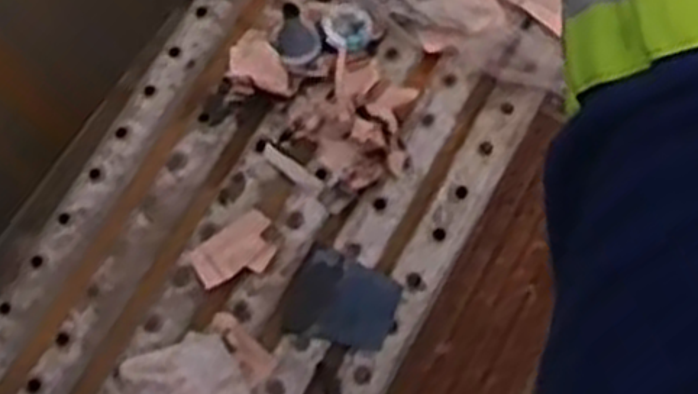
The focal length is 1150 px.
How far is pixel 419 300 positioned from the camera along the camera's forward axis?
1.12 metres

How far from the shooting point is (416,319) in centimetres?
112.1

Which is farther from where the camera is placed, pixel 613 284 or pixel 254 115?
pixel 254 115

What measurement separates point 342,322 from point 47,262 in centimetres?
30.4

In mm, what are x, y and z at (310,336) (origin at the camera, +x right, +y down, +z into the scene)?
(-37, 136, 1138)

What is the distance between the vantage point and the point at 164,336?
44.37 inches

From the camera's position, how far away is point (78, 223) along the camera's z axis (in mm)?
1202

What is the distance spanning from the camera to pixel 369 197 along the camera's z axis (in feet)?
3.82

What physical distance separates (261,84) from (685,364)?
1006mm

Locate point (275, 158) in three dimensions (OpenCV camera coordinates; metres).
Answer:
(-0.075, -0.039, 1.187)

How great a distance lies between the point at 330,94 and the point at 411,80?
9.4 centimetres

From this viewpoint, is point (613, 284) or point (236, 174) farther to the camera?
point (236, 174)

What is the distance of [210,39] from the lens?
125.9 centimetres

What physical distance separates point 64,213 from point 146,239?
0.09 meters

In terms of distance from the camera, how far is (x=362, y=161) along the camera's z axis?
3.837 ft

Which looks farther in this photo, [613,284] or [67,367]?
[67,367]

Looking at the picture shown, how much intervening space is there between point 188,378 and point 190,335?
1.76 inches

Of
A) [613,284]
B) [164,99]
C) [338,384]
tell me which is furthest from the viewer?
[164,99]

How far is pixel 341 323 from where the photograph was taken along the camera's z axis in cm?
113.4

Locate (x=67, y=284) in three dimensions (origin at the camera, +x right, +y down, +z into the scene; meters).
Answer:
(-0.281, 0.087, 1.175)

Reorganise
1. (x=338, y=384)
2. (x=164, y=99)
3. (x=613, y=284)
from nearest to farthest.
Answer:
(x=613, y=284) → (x=338, y=384) → (x=164, y=99)

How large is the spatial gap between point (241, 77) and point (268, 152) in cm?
8.3

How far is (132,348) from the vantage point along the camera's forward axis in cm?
112.3
